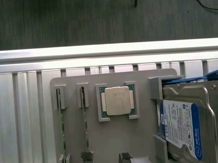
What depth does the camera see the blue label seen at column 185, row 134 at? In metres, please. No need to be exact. about 0.21 metres
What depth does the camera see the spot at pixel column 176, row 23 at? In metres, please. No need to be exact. about 1.23 metres
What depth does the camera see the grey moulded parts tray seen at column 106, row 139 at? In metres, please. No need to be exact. about 0.29 metres
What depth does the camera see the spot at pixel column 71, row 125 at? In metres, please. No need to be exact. about 0.29 metres
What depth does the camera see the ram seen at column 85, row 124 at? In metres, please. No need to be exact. about 0.28 metres
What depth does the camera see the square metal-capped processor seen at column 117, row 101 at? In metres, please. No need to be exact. about 0.28 metres
